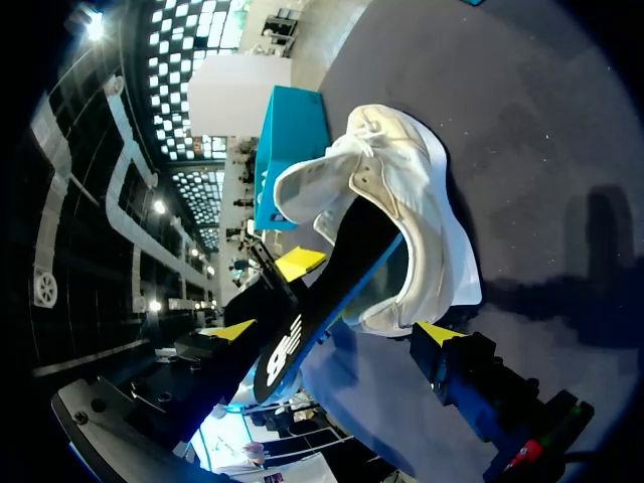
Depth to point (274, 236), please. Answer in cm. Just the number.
485.0
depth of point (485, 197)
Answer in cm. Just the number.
15.5
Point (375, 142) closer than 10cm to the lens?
Nope.
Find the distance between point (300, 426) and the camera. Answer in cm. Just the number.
243.8
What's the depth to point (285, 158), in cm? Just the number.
38.3
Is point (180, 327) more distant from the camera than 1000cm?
Nope.
